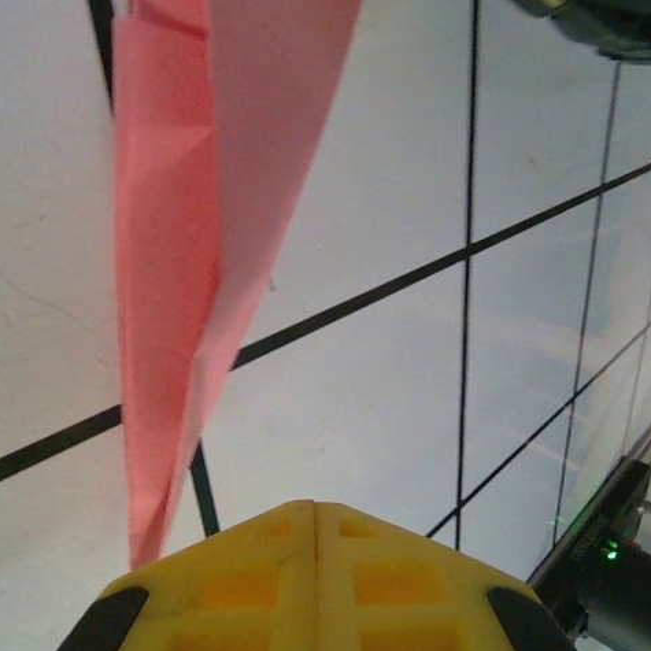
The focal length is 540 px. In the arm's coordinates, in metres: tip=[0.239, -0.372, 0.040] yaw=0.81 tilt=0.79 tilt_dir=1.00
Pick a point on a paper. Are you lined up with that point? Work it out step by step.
Paper: pixel (225, 84)
Spot straight below the gripper: (207, 460)
Gap right in the image ≈ 0.006 m
Gap up in the image ≈ 0.073 m
Image right, in the arm's axes = (cos(yaw), sin(yaw)) = (cos(0.81), sin(0.81)) = (0.689, 0.724)
Image up, in the arm's axes = (-sin(yaw), cos(yaw)) = (-0.724, 0.689)
Move = gap right · image right + gap up · image up = 0.006 · (0.689, 0.724) + 0.073 · (-0.724, 0.689) = (-0.049, 0.055) m
Goal = tip + move = (0.239, -0.372) + (-0.049, 0.055) = (0.190, -0.317) m
Length of the move = √((-0.049)² + 0.055²) = 0.074 m
Lined up (within 0.02 m)? 0.074 ≥ 0.02, so no
